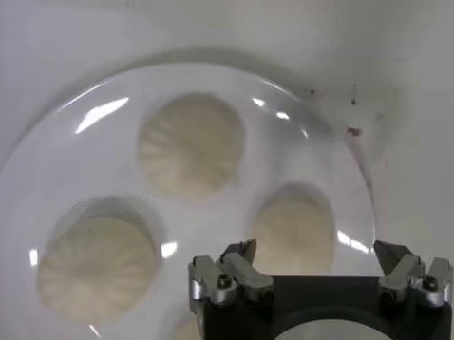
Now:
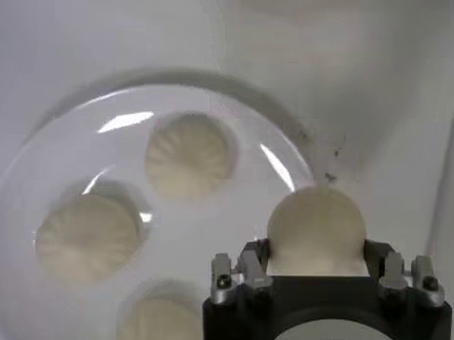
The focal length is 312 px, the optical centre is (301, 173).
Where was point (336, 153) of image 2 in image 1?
[353, 101]
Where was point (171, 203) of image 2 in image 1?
[183, 204]
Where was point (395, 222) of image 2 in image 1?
[441, 164]
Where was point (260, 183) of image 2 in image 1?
[278, 156]
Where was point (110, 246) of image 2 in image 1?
[126, 268]
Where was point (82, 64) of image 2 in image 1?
[40, 71]
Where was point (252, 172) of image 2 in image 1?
[265, 145]
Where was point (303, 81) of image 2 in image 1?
[294, 30]
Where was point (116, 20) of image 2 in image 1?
[65, 12]
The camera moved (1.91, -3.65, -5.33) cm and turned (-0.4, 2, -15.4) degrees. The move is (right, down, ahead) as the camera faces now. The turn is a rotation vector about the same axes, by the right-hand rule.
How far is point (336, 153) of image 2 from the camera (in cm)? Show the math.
In image 1: (353, 101)
Lens distortion: small
With the camera's turn undone = (353, 101) rotated by (0.4, -2, 15.4) degrees = (359, 114)
Parallax in y = 114 − 153 = -39 px
Pixels from centre = 114 − 173 = -59 px
Depth = (focal length × move down − pixels from centre × move ahead) / parallax = (312 × (-3.65) − (-59) × (-5.33)) / (-39) = (-1138.8 − 314.47) / (-39) = -1453.27 / (-39) = 37.3 cm
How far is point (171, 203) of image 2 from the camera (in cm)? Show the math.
In image 1: (183, 204)
Lens distortion: small
With the camera's turn undone = (183, 204) rotated by (0.4, -2, 15.4) degrees = (167, 168)
Parallax in y = 168 − 203 = -35 px
Pixels from centre = 168 − 173 = -5 px
Depth = (focal length × move down − pixels from centre × move ahead) / parallax = (312 × (-3.65) − (-5) × (-5.33)) / (-35) = (-1138.8 − 26.65) / (-35) = -1165.45 / (-35) = 33.3 cm
